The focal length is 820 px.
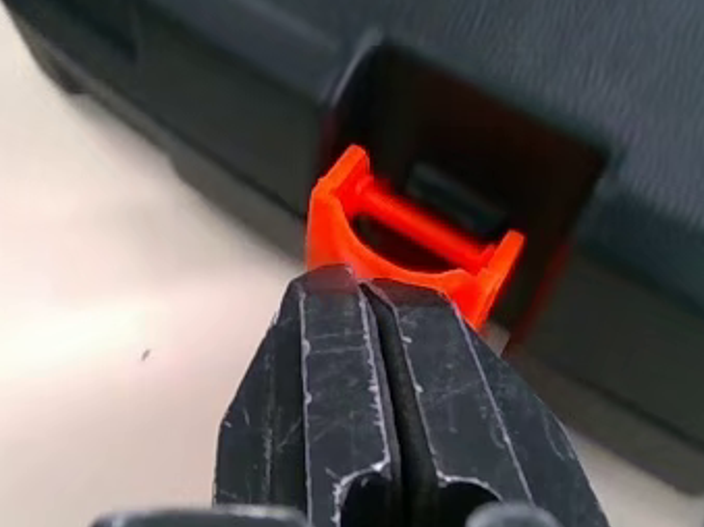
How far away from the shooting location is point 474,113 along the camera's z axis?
0.12m

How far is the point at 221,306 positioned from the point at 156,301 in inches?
0.54

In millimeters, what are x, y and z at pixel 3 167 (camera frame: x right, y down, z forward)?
(-82, -23, 189)

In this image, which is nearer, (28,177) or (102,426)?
(102,426)

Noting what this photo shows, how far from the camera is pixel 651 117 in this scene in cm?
11.3

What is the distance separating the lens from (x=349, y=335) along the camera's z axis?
0.08 m

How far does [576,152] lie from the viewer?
112mm

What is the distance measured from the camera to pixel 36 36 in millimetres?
168

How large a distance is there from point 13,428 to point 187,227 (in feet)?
0.18

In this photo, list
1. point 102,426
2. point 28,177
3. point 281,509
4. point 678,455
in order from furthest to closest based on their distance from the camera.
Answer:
1. point 28,177
2. point 102,426
3. point 678,455
4. point 281,509

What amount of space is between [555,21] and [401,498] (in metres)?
0.08

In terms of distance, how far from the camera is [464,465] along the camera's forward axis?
63 millimetres

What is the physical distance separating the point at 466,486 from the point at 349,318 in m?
0.03

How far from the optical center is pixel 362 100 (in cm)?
12.5

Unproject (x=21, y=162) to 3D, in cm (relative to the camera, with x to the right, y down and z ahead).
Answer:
(-7.8, -2.4, 19.0)

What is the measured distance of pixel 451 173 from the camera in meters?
0.12

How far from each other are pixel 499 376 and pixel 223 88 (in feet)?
0.25

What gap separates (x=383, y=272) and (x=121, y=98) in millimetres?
74

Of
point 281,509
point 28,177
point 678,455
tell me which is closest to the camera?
point 281,509

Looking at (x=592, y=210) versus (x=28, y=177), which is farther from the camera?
(x=28, y=177)

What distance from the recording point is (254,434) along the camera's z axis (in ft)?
0.23

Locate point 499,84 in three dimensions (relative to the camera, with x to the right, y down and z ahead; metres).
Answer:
(0.020, -0.025, 0.115)

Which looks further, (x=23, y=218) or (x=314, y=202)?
(x=23, y=218)
